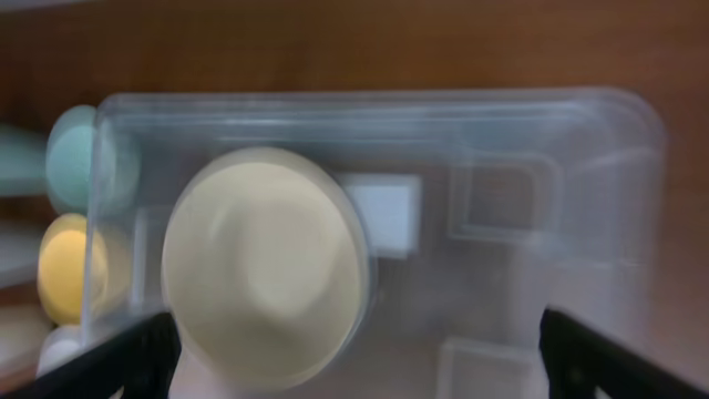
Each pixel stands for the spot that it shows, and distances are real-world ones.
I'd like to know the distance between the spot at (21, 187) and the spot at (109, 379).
0.568 meters
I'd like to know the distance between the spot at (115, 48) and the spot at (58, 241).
0.258 meters
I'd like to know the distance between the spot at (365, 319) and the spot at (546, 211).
0.192 meters
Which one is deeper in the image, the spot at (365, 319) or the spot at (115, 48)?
the spot at (115, 48)
